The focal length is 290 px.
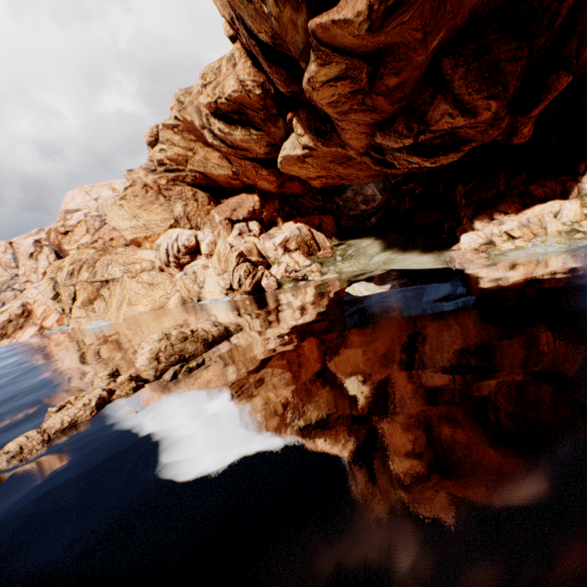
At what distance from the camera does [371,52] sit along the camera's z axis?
64.6ft

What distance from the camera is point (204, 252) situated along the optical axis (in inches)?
1975

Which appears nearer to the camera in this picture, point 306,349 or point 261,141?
point 306,349

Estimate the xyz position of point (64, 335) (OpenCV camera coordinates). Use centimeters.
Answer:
(-4130, 753, 5297)

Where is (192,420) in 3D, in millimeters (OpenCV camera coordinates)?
(-4702, 5894, 13617)

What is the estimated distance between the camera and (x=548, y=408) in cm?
902

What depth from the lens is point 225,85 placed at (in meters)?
36.5

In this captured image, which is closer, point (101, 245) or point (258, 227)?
point (258, 227)

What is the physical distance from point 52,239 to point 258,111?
2672 inches

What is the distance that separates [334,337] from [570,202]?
2782cm

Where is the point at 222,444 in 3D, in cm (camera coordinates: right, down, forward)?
(-276, 585, 1138)

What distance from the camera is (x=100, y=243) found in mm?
68250

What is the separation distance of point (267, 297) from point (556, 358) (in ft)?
99.2

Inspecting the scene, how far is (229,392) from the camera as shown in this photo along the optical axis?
606 inches

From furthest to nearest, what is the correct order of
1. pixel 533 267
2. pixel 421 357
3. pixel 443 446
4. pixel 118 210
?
pixel 118 210, pixel 533 267, pixel 421 357, pixel 443 446

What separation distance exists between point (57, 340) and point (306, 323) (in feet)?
157

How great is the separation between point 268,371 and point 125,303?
47.3 m

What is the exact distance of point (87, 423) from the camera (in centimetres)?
1619

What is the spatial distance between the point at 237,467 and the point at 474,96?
98.8 ft

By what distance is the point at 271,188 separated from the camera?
52.8 meters

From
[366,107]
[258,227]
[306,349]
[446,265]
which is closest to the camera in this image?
[306,349]

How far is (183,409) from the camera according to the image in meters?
14.8

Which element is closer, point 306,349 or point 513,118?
point 306,349
